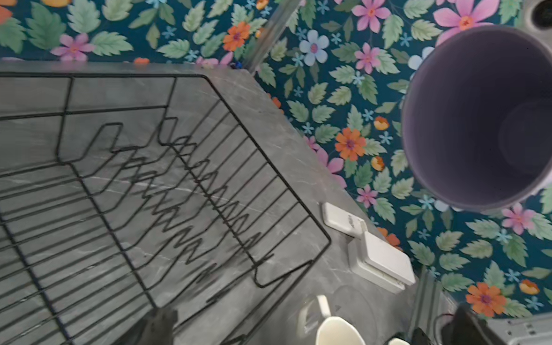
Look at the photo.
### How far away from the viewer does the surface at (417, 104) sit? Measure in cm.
17.7 centimetres.

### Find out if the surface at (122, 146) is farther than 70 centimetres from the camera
No.

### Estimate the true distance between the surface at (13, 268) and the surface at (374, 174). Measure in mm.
720 millimetres.

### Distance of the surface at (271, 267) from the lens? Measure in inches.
20.9 inches.

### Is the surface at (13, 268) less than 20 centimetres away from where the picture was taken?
No.

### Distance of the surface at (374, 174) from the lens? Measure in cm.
83.4 centimetres.

